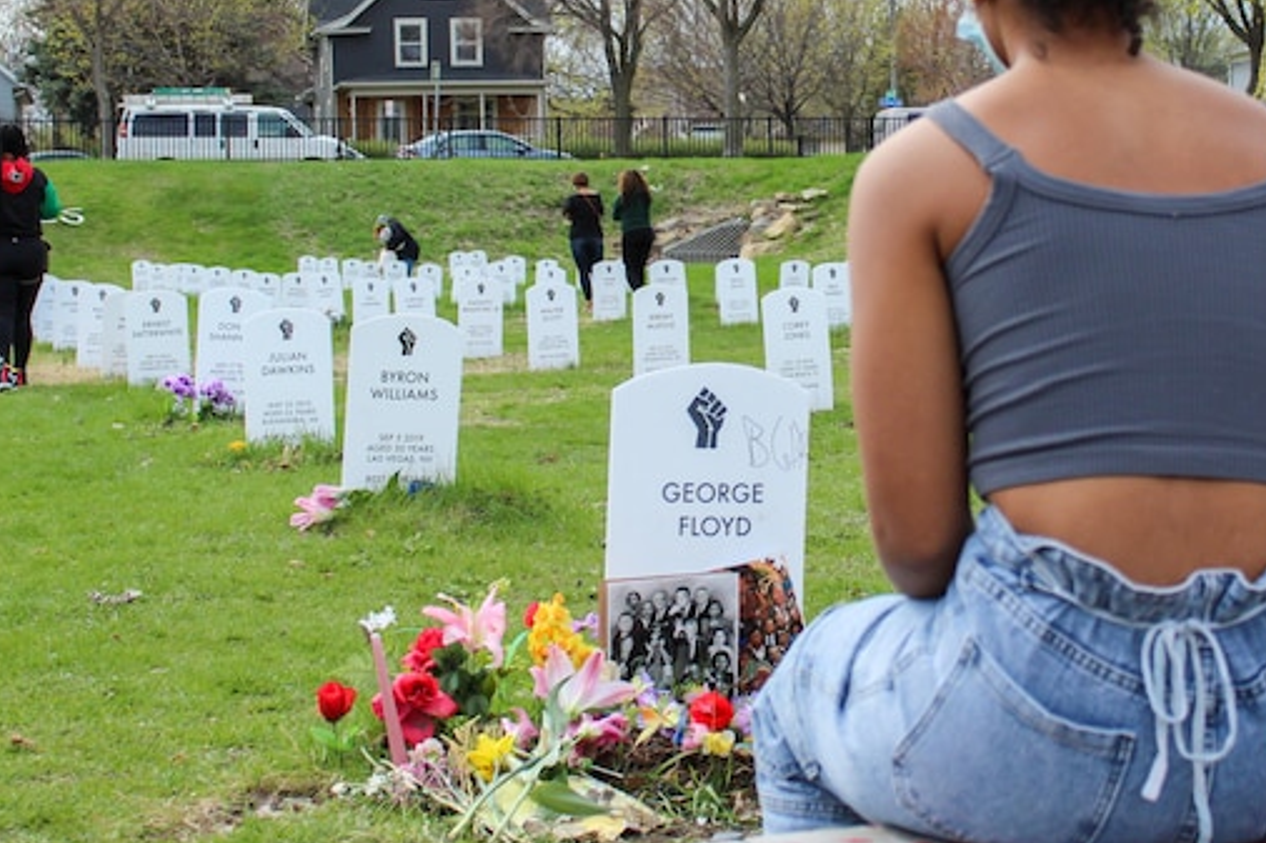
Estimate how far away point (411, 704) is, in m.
5.008
